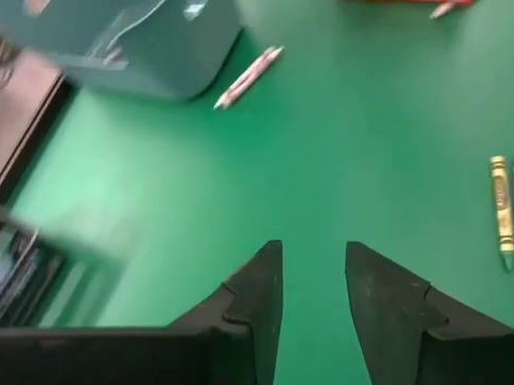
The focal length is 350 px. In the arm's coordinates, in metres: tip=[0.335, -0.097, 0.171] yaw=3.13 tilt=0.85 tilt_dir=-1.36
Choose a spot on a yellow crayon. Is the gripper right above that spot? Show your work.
Yellow crayon: at (498, 164)
Where the gripper would land: (355, 323)
Offset right in the image ≈ 0.123 m
Offset up in the image ≈ 0.112 m
Image right, in the arm's axes = (cos(yaw), sin(yaw)) = (cos(3.13), sin(3.13)) = (-1.000, 0.012)
Image up, in the arm's axes = (-sin(yaw), cos(yaw)) = (-0.012, -1.000)
Move = offset right · image right + offset up · image up = 0.123 · (-1.000, 0.012) + 0.112 · (-0.012, -1.000) = (-0.124, -0.111) m
Goal = tip + move = (0.335, -0.097) + (-0.124, -0.111) = (0.211, -0.208) m
Length of the move = √((-0.124)² + (-0.111)²) = 0.166 m
Lined up (within 0.02 m)? 0.166 ≥ 0.02, so no
